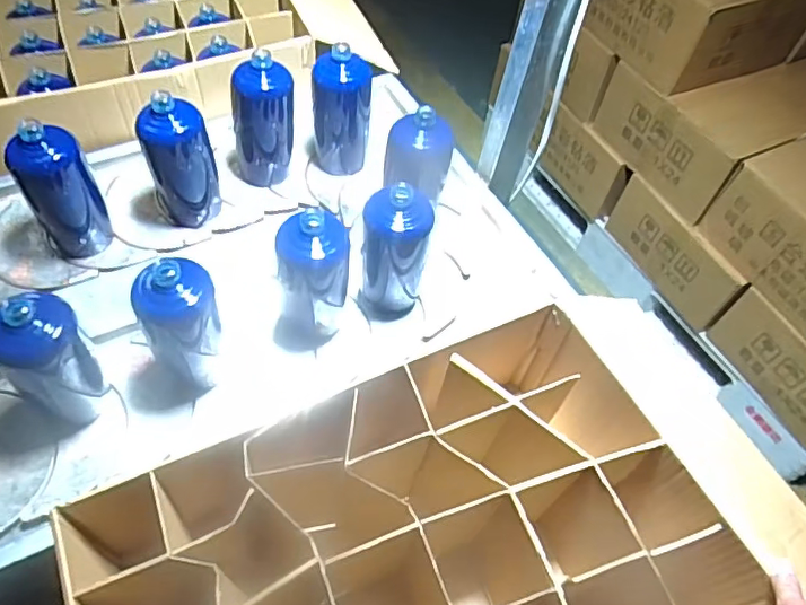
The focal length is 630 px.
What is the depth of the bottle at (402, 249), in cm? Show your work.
Edges: (399, 182), (396, 317)
Real size ≈ 16.4 cm
Apparent size = √((399 − 396)² + (317 − 182)²) = 135 px
Depth = focal length × real size ÷ apparent size = 630 × 16.4 ÷ 135 = 76.5 cm
